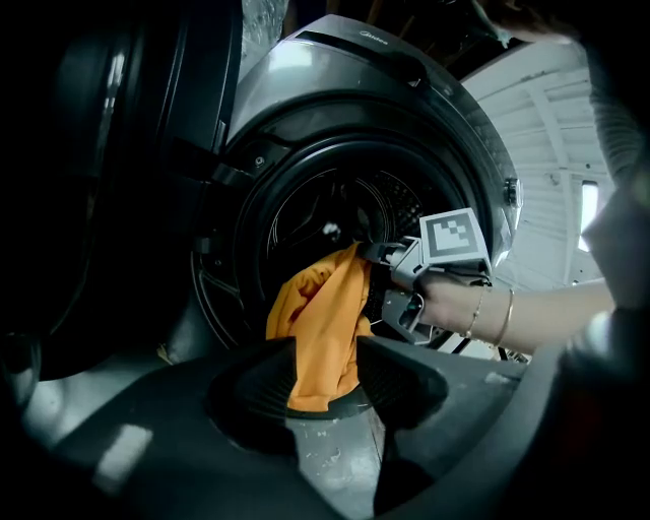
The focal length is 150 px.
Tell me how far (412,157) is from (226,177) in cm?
22.0

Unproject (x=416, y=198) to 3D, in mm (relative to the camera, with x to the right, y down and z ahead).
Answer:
(178, -126, 263)

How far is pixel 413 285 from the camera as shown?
159mm

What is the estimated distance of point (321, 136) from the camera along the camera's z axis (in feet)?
0.480

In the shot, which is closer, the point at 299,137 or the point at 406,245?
the point at 299,137

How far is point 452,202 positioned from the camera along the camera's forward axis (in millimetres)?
185

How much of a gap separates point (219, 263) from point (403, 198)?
549 mm

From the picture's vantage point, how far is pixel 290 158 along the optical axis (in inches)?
5.98

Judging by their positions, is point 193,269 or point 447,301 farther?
point 193,269

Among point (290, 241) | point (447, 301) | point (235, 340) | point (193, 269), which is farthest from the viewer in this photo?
point (290, 241)

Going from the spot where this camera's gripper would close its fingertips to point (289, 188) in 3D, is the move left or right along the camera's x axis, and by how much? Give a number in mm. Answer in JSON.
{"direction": "left", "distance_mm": 50}

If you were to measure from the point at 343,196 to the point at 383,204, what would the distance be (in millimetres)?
176

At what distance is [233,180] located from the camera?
12.9 cm

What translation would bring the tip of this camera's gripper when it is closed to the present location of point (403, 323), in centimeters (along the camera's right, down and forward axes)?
(8.7, 2.2, 5.9)

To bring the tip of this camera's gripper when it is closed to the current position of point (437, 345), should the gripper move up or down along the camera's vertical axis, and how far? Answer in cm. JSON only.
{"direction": "down", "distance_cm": 13.8}

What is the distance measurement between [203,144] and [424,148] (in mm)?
250

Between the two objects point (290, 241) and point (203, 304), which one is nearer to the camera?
point (203, 304)

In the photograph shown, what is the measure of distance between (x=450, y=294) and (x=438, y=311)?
0.084ft

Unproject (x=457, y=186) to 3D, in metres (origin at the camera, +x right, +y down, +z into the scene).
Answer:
(0.200, -0.116, 0.177)

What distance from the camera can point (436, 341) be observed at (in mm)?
277

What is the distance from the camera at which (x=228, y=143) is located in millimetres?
126

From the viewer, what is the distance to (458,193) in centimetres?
18.0

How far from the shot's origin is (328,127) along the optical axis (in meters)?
0.142

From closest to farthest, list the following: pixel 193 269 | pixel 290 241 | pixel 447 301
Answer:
pixel 447 301
pixel 193 269
pixel 290 241

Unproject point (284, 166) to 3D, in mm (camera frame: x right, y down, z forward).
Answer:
(-47, -109, 153)

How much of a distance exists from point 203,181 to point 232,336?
228mm

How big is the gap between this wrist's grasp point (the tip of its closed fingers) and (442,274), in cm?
13.5
